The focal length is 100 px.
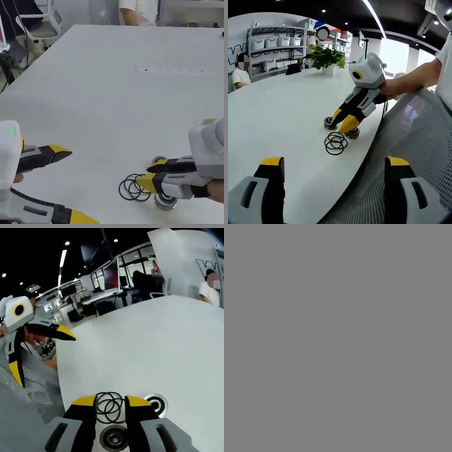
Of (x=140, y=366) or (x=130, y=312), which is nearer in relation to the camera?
(x=140, y=366)

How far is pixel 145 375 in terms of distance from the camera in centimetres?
17.0

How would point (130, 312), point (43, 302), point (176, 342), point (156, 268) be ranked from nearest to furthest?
point (176, 342) → point (130, 312) → point (156, 268) → point (43, 302)

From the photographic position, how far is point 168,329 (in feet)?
0.91

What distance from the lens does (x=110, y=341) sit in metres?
0.30

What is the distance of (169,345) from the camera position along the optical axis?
0.718 feet

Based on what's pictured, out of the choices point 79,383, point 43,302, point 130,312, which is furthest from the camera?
point 43,302

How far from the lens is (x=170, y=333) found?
0.852 ft

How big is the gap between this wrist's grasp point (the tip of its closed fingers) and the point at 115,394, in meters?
0.04

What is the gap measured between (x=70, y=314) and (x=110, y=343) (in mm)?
2947

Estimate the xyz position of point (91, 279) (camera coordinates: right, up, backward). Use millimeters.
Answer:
(-873, 2635, -3686)

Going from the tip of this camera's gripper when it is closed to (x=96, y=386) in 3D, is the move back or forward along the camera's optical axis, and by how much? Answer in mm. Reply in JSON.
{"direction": "forward", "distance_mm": 56}

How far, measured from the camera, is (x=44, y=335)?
7.83 inches

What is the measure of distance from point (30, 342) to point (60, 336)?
109 millimetres

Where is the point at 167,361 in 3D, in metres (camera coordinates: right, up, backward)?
(0.117, -0.044, -0.181)

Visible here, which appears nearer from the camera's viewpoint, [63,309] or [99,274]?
[63,309]

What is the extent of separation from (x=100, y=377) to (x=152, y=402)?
118mm

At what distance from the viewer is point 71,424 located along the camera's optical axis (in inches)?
1.80

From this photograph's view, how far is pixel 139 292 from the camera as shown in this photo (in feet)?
5.39

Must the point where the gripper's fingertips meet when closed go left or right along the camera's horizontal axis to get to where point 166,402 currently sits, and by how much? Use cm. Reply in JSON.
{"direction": "right", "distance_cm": 7.1}

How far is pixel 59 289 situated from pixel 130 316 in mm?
4331

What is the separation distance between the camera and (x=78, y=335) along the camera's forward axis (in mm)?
404

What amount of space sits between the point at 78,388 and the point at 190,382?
8.69 inches

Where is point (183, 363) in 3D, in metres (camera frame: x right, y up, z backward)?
(0.149, -0.046, -0.162)

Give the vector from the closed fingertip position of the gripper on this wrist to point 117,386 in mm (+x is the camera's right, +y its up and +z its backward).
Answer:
(7, -13, -46)

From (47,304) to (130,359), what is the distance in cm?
455.4

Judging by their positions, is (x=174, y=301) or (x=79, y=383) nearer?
(x=79, y=383)
